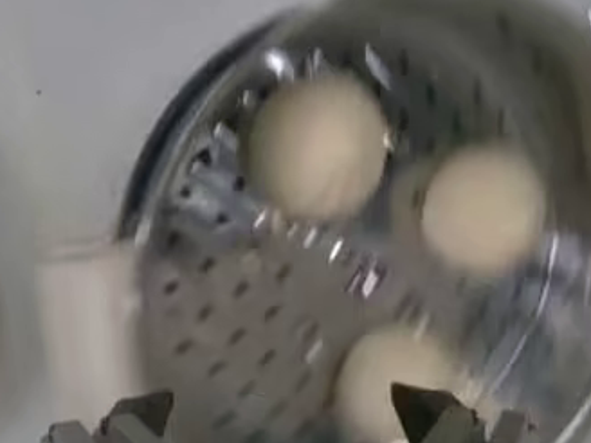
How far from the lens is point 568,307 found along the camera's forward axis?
391 mm

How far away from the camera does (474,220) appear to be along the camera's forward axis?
1.176 ft

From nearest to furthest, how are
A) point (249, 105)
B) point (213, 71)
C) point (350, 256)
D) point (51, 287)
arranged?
point (51, 287) → point (213, 71) → point (249, 105) → point (350, 256)

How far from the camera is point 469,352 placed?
40.1cm

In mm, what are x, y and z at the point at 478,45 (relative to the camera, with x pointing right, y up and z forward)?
(99, 95, 337)

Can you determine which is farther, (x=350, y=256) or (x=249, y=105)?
(x=350, y=256)

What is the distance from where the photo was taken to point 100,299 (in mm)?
258

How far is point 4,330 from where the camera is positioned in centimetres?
43.3

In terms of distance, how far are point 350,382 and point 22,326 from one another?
0.25 m

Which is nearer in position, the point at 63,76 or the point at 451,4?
the point at 451,4

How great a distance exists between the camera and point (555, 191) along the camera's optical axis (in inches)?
15.24

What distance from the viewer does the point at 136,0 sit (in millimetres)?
429

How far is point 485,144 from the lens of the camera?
1.233 feet

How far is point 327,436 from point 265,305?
0.10 metres

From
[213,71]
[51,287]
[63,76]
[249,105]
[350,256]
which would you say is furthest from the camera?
[63,76]

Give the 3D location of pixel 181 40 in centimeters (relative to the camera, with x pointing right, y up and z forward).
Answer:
(-8.4, 13.2, 44.4)

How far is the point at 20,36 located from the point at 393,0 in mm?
263

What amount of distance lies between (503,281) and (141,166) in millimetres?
252

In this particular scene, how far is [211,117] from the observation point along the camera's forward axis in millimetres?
309

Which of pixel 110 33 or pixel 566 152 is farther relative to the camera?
pixel 110 33

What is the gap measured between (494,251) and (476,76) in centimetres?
10.3

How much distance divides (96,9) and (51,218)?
151 millimetres

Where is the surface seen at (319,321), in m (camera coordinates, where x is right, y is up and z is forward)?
(0.015, -0.062, 0.362)
